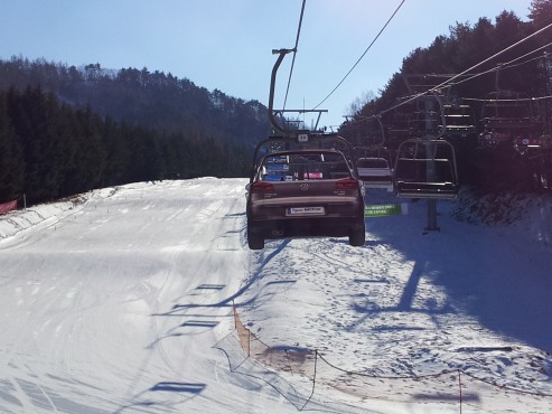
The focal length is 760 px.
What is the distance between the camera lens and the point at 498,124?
2304 cm

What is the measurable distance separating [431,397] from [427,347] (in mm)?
5210

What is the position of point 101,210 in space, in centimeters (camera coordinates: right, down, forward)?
(-1332, 29, 5862)

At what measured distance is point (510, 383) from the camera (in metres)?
21.9

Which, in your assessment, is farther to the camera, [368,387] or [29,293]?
[29,293]

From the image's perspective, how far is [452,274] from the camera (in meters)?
36.8

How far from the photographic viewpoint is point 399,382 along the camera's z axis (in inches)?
838

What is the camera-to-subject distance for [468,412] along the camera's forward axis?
18.5m

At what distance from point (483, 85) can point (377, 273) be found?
11207 mm

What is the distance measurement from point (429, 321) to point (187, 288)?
1015 cm

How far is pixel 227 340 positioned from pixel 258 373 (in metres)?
3.71

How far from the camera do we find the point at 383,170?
22.9 m

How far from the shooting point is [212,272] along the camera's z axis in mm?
35404

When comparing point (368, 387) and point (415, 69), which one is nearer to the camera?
point (368, 387)

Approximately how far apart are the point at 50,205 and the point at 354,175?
49.6m

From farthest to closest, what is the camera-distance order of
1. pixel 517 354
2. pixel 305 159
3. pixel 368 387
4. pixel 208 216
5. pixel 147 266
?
1. pixel 208 216
2. pixel 147 266
3. pixel 517 354
4. pixel 368 387
5. pixel 305 159

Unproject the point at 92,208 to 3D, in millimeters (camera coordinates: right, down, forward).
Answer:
(-14320, 120, 59946)

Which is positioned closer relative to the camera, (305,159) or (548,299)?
(305,159)

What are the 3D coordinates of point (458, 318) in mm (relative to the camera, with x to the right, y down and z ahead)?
(7067, 4307, 29627)

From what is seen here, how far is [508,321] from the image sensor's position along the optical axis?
97.6 feet

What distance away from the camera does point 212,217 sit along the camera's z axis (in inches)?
2131

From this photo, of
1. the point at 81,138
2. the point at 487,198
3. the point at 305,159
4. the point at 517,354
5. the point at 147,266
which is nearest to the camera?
the point at 305,159

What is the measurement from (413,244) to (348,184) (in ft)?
107
